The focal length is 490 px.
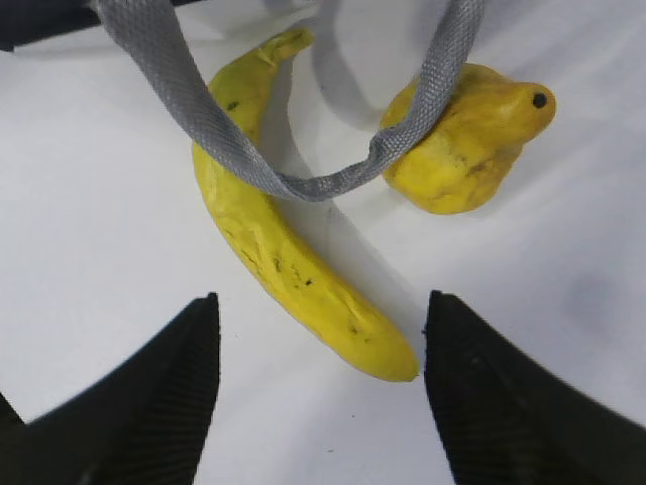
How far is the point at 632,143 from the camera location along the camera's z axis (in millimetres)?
274

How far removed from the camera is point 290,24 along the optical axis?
27.1cm

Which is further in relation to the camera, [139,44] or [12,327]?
[12,327]

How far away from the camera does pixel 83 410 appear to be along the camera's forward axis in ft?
0.240

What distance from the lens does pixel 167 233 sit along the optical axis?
279mm

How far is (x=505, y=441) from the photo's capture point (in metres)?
0.075

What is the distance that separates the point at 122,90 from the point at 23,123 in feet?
0.191

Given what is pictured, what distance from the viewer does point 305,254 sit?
0.794 ft

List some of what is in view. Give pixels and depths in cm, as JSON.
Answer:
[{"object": "pear", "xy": [463, 146], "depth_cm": 21.9}, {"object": "banana", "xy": [289, 252], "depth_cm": 23.7}]

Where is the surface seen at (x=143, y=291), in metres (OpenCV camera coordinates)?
(-0.102, 0.038, 0.281)

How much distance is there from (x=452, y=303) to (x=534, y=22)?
0.220m

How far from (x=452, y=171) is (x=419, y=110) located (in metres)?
0.031

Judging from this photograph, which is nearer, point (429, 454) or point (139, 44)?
point (139, 44)

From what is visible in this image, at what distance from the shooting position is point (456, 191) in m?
0.224

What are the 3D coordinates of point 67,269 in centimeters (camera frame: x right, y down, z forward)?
(-14.5, 2.5, 28.1)

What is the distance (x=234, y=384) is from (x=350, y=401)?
6.7cm

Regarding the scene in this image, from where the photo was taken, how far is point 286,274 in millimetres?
235
